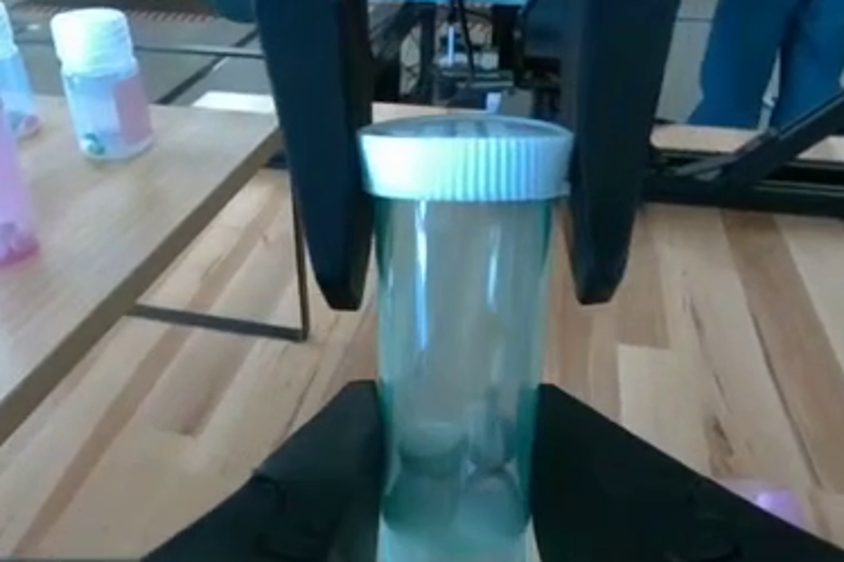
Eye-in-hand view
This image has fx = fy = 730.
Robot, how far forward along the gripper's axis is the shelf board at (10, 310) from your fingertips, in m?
0.126 m
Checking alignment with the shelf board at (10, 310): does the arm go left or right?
Left
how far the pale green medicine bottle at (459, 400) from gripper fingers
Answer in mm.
19 mm
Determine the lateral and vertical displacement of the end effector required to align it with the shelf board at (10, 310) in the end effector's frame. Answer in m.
Left: 0.138 m, then down: 0.032 m
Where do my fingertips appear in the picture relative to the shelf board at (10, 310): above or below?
Below
